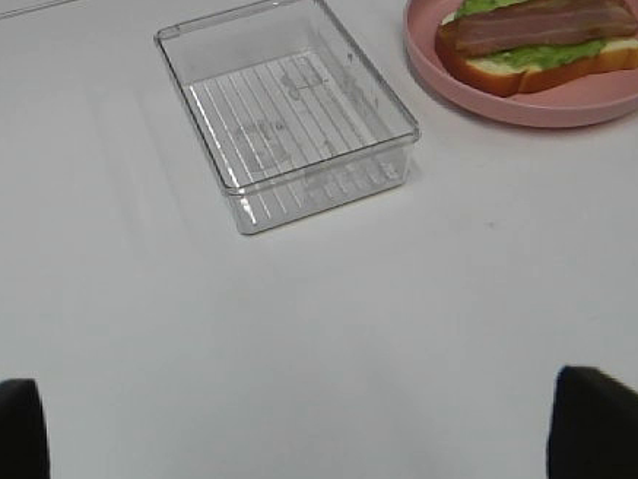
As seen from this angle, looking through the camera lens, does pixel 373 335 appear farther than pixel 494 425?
Yes

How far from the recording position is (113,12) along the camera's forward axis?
0.647 meters

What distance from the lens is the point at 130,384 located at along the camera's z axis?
402 mm

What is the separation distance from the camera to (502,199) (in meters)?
0.484

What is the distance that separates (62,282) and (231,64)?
0.233m

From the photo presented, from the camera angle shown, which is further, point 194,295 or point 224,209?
point 224,209

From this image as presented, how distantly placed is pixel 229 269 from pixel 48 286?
4.49 inches

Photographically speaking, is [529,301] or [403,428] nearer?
[403,428]

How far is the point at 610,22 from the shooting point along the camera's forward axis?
1.803 ft

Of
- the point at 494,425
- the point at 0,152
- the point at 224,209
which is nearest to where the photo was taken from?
the point at 494,425

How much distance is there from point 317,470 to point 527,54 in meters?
0.342

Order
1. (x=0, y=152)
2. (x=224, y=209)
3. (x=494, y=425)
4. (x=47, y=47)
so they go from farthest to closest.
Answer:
(x=47, y=47) → (x=0, y=152) → (x=224, y=209) → (x=494, y=425)

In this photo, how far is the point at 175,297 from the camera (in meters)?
0.440

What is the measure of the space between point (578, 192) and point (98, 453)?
339mm

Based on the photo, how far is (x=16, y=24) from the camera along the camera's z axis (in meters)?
0.641

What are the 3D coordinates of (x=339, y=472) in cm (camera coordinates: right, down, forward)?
(1.0, 11.7, 36.6)

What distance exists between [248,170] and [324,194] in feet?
0.225

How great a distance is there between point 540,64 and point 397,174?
143 millimetres

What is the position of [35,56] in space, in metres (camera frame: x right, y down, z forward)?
(-0.241, -0.156, 0.608)

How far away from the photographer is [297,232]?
471mm

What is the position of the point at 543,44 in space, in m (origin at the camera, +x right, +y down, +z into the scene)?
(0.166, -0.144, 0.540)

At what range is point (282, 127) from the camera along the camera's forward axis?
53.9 centimetres

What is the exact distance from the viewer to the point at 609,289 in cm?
43.4
